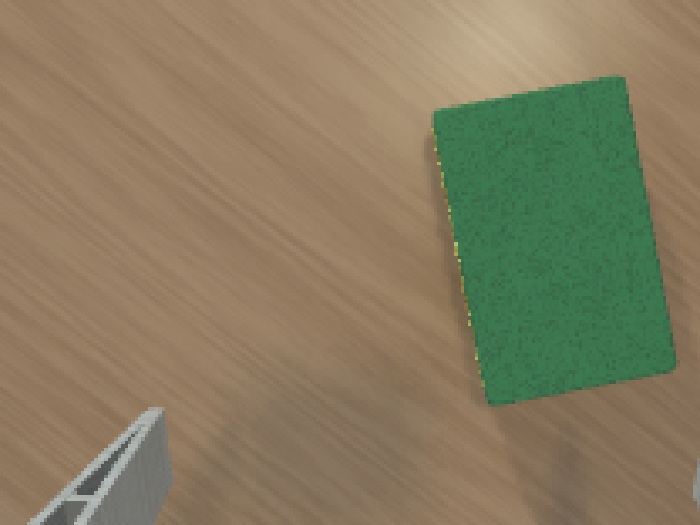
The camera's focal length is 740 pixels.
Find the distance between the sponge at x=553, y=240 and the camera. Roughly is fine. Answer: 201 mm
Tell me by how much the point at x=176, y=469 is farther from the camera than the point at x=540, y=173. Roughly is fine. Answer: 46 mm
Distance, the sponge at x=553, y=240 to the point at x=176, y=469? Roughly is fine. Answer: 138 mm
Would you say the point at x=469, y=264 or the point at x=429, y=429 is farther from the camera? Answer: The point at x=429, y=429
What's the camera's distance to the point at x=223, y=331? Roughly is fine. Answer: 241 mm
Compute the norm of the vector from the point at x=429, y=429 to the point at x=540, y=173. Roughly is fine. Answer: 89 mm
